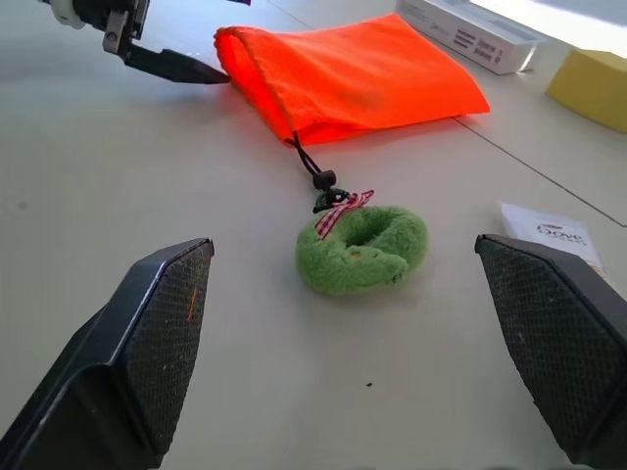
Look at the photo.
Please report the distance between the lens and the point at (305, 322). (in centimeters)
Approximately 16.9cm

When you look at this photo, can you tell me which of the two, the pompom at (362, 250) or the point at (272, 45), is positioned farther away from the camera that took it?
The point at (272, 45)

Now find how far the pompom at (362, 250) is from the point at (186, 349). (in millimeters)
Approximately 110mm

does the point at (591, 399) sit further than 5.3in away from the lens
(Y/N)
N

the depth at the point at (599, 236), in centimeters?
Approximately 24.6cm

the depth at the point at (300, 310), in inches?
Approximately 6.8in

